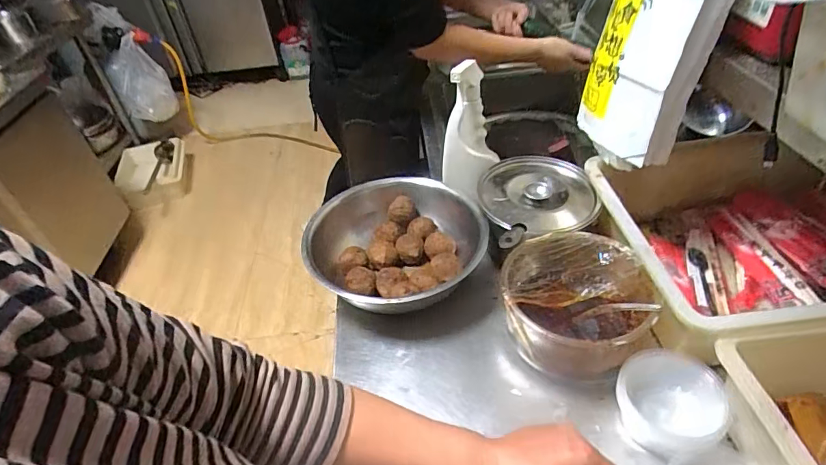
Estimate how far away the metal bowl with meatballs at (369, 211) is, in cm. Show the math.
Edges: (301, 245), (488, 245)
Physical size ~ 28.4 cm
Size in the image = 488 - 301 = 187 px
Focal length ~ 470 px
Distance = focal length * physical size / size in the image = 470 * 28.4 / 187 = 71.4 cm
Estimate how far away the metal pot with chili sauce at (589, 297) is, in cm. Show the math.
Edges: (504, 307), (660, 307)
Physical size ~ 19.5 cm
Size in the image = 660 - 504 = 156 px
Distance = focal length * physical size / size in the image = 470 * 19.5 / 156 = 58.8 cm
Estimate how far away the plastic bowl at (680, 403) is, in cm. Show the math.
Edges: (617, 403), (729, 404)
Physical size ~ 12.0 cm
Size in the image = sqrt((729 - 617)**2 + (404 - 403)**2) = 112 px
Distance = focal length * physical size / size in the image = 470 * 12.0 / 112 = 50.4 cm
